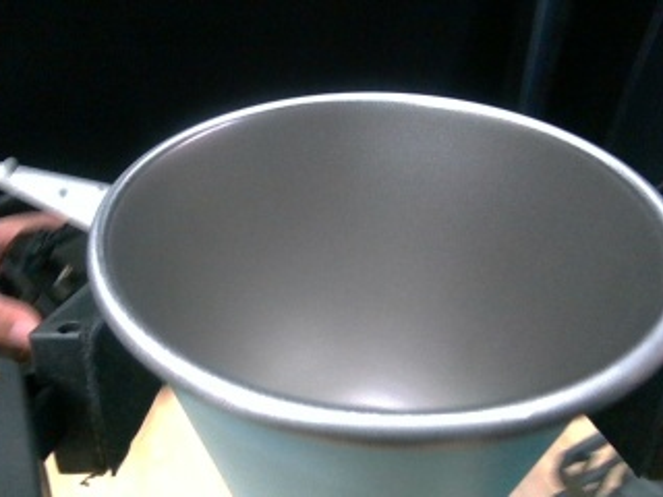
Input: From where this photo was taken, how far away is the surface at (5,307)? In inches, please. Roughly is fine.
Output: 10
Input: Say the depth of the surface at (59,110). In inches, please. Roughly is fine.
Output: 31
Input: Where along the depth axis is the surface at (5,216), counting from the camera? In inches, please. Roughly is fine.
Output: 11
